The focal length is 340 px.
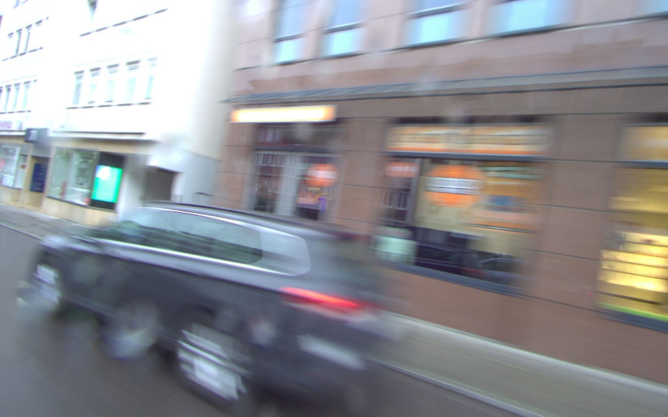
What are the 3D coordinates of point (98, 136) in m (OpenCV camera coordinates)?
(-8.24, -2.74, 11.96)

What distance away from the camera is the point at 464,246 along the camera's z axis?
5929 millimetres

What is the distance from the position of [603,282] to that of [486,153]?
7.97ft

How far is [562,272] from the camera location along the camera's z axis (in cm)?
489

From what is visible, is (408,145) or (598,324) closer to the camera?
(598,324)

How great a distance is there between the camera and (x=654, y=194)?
9029 mm

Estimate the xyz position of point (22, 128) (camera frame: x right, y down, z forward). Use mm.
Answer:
(-15053, -4170, 16528)

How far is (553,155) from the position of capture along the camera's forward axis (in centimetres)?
507

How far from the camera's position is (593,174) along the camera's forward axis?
481cm

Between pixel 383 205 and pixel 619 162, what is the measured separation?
354 cm

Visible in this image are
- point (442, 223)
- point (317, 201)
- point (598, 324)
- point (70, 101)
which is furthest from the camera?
point (70, 101)

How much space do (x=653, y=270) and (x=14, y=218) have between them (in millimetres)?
22083

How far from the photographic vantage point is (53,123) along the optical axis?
46.6ft

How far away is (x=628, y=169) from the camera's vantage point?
4655 mm

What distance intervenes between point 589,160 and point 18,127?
74.4 feet

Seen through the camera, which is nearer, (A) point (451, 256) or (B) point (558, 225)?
(B) point (558, 225)

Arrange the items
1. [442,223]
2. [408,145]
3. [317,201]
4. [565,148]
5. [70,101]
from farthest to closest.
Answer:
[70,101] → [317,201] → [442,223] → [408,145] → [565,148]

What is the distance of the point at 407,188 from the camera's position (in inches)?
600

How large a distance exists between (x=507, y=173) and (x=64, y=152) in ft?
54.2

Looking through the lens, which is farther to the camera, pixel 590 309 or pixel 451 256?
pixel 451 256

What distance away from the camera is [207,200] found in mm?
12227

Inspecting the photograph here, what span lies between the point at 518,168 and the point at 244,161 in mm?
5953

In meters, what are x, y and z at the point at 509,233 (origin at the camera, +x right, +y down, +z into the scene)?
(2.75, 0.24, 5.42)
